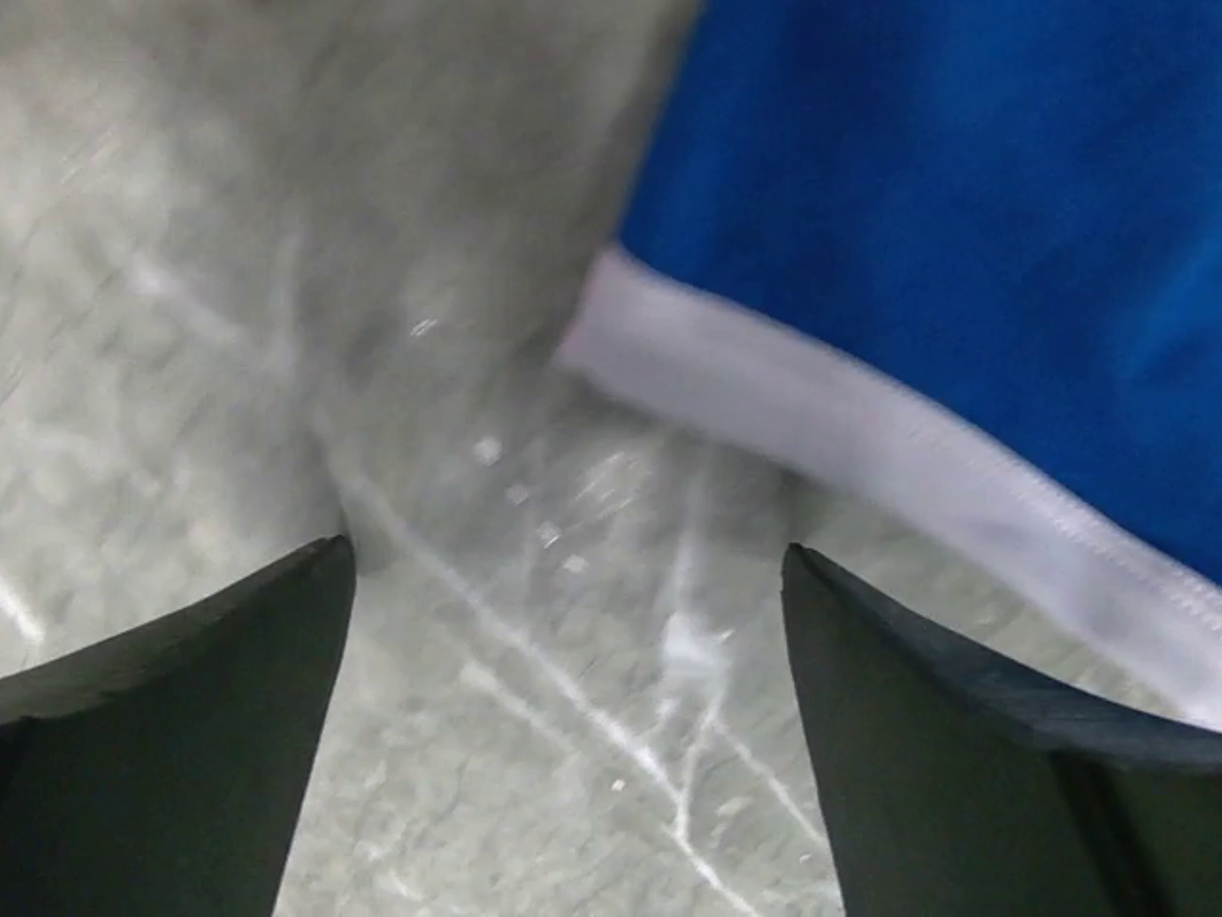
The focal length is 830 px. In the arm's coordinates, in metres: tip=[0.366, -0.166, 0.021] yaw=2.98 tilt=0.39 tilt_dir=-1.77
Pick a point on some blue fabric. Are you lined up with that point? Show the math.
Blue fabric: at (1058, 199)
Going straight down, the gripper lands at: (566, 546)
Offset right in the image ≈ 0.071 m
Offset up in the image ≈ 0.065 m
Image right, in the arm's axes = (cos(yaw), sin(yaw)) = (cos(2.98), sin(2.98)) = (-0.987, 0.161)
Image up, in the arm's axes = (-sin(yaw), cos(yaw)) = (-0.161, -0.987)
Move = offset right × image right + offset up × image up = 0.071 × (-0.987, 0.161) + 0.065 × (-0.161, -0.987) = (-0.081, -0.053) m
Target = tip + move = (0.366, -0.166) + (-0.081, -0.053) = (0.285, -0.219) m
Length of the move = √((-0.081)² + (-0.053)²) = 0.097 m
Lined up (within 0.02 m)? 0.097 ≥ 0.02, so no
